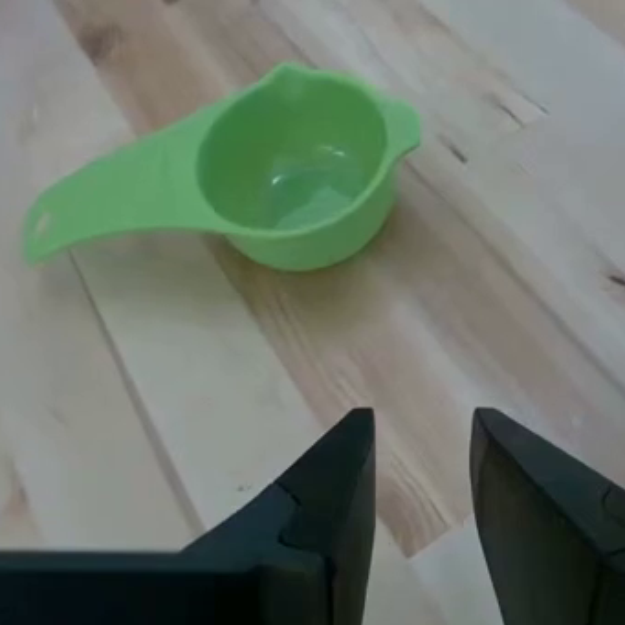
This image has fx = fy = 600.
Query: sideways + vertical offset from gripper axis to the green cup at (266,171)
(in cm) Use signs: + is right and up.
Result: -4.8, 3.7
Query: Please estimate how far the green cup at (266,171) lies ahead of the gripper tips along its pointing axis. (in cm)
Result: 12.0
